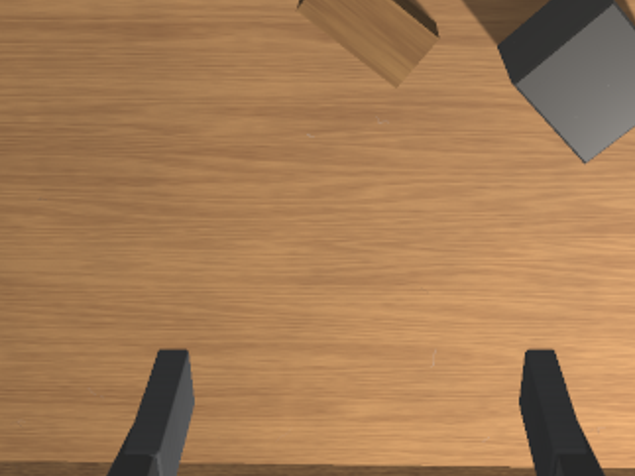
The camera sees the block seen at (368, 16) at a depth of 403 mm.
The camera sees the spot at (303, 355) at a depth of 548 mm.
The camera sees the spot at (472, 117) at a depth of 455 mm.
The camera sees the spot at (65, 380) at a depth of 570 mm.
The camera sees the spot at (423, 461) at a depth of 591 mm.
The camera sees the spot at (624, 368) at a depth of 539 mm.
